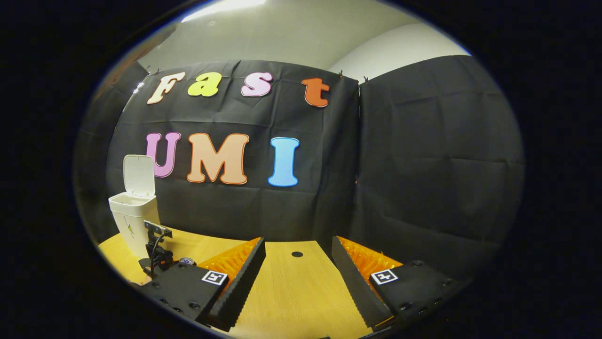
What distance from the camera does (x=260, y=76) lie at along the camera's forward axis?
0.82 m

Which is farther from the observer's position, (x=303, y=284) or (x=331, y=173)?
(x=331, y=173)

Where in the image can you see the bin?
[133, 219]

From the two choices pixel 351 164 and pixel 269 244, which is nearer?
pixel 269 244

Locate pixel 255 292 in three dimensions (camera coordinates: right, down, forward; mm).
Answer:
(-140, 408, 376)

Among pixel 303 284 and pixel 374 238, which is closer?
pixel 303 284

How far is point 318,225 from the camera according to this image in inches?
36.68

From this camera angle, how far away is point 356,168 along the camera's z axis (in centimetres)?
98.1

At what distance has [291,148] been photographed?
0.88 meters

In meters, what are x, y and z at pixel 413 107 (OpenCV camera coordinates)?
(0.648, -0.483, 0.578)

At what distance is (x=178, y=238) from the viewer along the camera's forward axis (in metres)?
0.63

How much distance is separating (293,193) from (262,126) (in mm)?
475

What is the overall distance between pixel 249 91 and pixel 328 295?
125.9cm

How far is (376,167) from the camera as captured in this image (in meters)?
0.85

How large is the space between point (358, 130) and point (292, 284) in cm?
109.9

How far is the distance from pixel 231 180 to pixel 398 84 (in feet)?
4.05

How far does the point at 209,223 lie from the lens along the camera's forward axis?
0.76 m

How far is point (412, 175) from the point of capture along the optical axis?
628 mm
